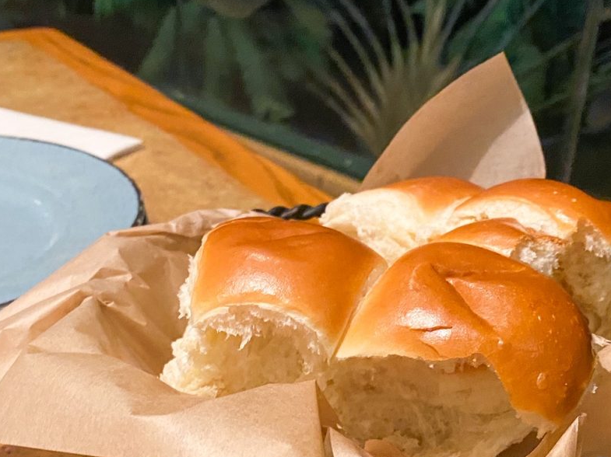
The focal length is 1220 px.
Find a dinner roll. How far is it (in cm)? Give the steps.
Pixel: (459, 357)
Edges: (324, 385), (588, 329)
Span in pixels = √((588 - 324)² + (385 - 329)²) = 270 px
True span ≈ 8.4 cm
Distance from the camera = focal length × true span / span in pixels = 1220 × 8.4 / 270 = 38.0 cm
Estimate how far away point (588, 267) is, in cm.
43.6
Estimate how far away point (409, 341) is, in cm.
37.2
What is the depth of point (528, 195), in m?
0.440
